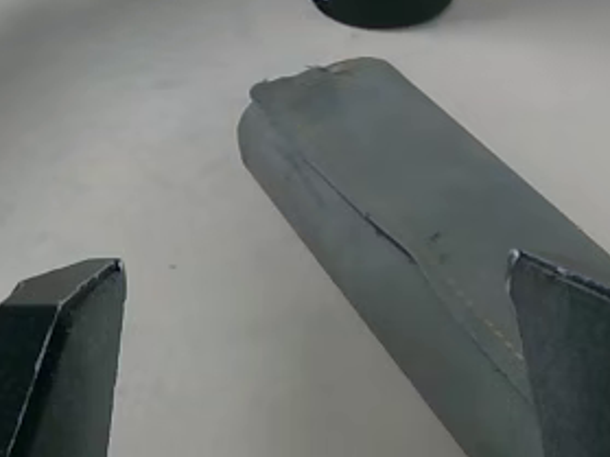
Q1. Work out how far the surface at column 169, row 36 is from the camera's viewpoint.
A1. Around 10.9 inches

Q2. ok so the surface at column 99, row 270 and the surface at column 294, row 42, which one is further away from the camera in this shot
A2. The surface at column 294, row 42

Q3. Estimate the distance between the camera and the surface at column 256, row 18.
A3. Around 11.2 inches

